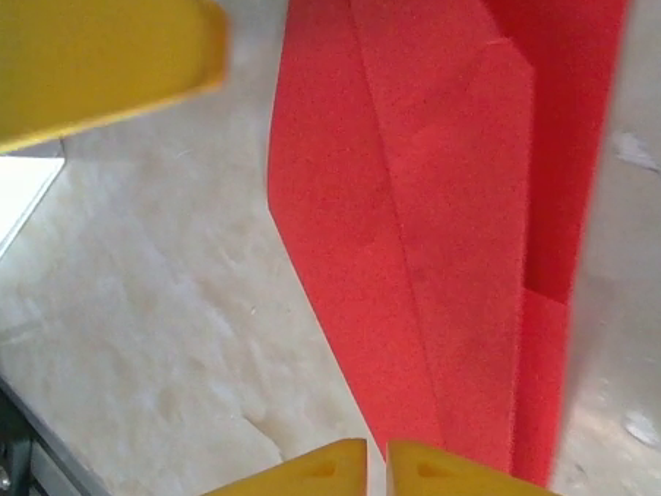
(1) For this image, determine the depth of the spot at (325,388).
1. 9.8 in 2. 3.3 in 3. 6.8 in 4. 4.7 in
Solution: 3. 6.8 in
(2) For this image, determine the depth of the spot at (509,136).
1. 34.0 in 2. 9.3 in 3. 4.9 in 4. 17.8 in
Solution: 3. 4.9 in
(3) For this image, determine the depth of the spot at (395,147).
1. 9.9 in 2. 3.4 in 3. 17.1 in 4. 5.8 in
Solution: 4. 5.8 in
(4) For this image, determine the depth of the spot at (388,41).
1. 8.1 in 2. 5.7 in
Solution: 2. 5.7 in
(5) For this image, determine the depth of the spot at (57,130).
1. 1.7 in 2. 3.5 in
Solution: 2. 3.5 in
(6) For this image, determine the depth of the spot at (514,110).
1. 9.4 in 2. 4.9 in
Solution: 2. 4.9 in
